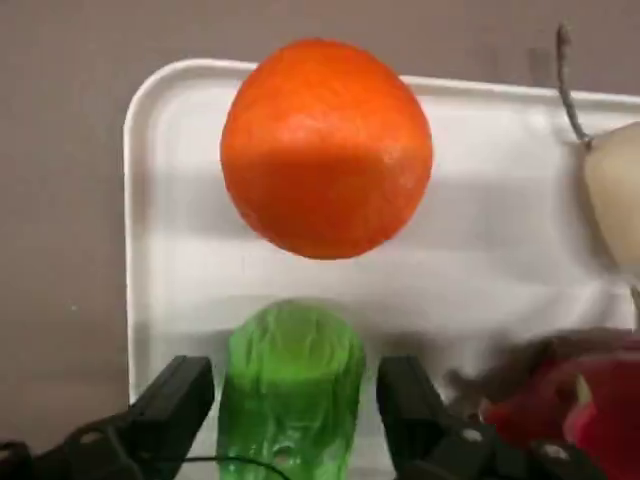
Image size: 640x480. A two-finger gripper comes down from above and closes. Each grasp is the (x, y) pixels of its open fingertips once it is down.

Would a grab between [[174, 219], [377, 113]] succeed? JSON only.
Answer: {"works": false, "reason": "finger_hits_object"}

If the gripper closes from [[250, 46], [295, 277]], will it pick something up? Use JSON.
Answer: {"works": true}

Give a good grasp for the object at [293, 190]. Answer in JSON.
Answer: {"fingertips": [[219, 84], [423, 230]]}

